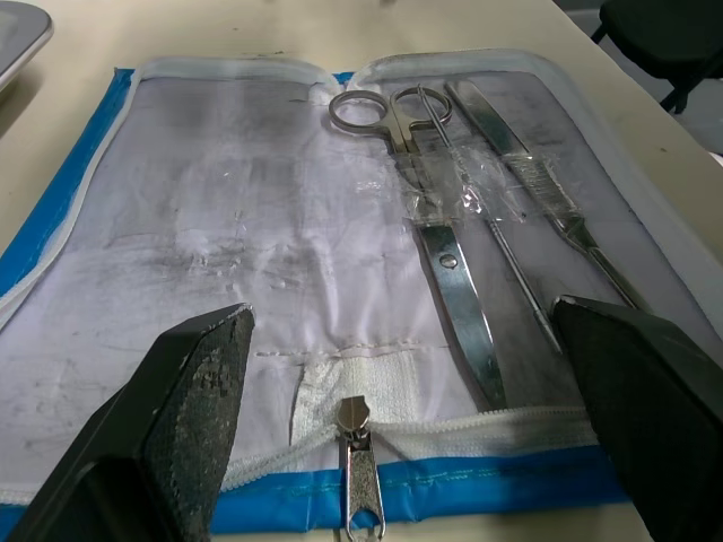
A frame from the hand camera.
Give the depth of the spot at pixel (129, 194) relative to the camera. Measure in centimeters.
Approx. 13.0cm
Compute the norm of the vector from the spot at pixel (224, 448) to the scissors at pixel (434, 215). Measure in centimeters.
Approx. 7.8cm
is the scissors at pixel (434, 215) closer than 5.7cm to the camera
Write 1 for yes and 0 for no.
0
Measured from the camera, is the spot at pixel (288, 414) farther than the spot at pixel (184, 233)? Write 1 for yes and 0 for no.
0
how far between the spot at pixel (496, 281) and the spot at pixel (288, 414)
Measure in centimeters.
Approx. 5.8cm
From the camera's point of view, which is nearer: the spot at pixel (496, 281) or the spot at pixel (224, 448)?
The spot at pixel (224, 448)
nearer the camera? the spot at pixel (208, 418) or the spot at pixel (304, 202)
The spot at pixel (208, 418)
